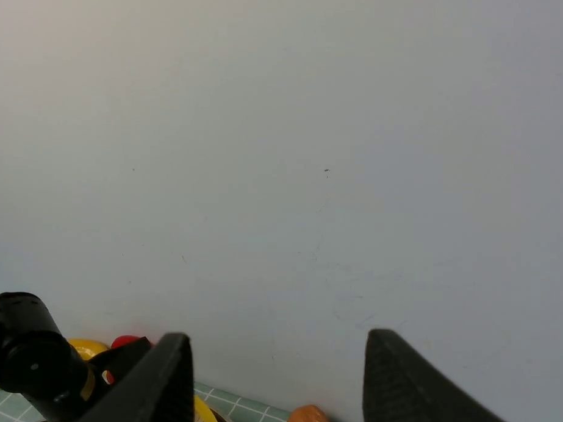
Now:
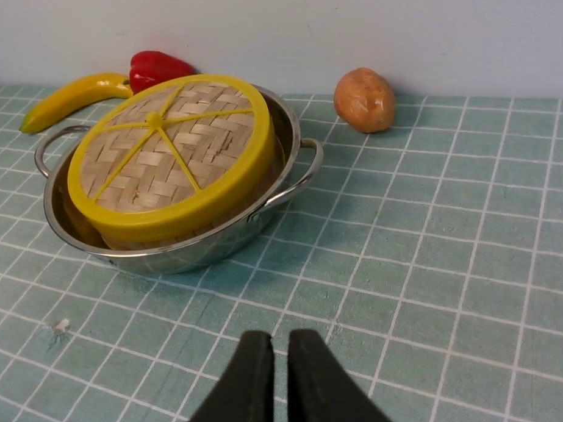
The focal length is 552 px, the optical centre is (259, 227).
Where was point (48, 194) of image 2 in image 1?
out of view
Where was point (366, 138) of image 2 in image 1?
out of view
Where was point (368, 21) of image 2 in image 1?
[323, 373]
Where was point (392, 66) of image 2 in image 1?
[337, 407]
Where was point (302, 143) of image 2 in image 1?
out of view
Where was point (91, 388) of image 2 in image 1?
out of view
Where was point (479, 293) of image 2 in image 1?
out of view
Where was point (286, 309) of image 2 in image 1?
out of view
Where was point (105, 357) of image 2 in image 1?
out of view
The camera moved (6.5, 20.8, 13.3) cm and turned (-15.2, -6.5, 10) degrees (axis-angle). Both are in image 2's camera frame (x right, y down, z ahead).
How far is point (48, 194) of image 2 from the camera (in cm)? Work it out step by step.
Match in image 1: out of view, so can't triangulate
Depth: about 59.7 cm
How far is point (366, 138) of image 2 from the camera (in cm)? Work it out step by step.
Match in image 1: out of view, so can't triangulate
Depth: about 65.0 cm
